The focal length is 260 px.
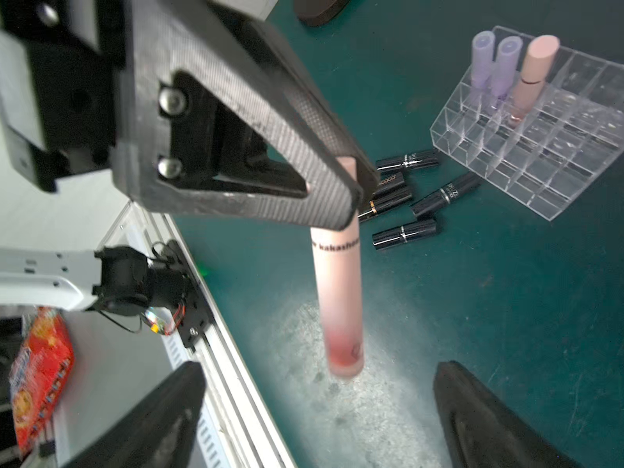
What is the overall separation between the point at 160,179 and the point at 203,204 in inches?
0.64

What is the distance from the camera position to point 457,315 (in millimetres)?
281

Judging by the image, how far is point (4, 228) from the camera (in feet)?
1.92

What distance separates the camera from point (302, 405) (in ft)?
1.12

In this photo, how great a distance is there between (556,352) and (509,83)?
0.765 feet

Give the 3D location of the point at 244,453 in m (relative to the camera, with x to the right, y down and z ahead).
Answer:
(-0.092, 0.279, 0.367)

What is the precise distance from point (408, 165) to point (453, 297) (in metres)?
0.15

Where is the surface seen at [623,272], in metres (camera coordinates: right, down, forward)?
(0.273, 0.032, 0.227)

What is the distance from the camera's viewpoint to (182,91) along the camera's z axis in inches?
3.22

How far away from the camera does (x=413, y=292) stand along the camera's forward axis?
30.7cm

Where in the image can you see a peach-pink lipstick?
[337, 291]

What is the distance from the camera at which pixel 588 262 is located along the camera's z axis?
0.784 ft

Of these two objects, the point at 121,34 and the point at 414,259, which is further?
the point at 414,259

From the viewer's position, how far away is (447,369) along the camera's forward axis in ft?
0.30

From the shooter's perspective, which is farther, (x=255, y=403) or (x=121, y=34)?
(x=255, y=403)

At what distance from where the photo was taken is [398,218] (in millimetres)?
333

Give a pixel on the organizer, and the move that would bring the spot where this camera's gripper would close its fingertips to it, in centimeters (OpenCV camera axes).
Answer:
[539,190], offset (23.3, -9.0, 17.0)

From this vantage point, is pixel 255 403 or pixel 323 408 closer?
pixel 323 408

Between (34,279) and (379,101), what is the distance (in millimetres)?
474
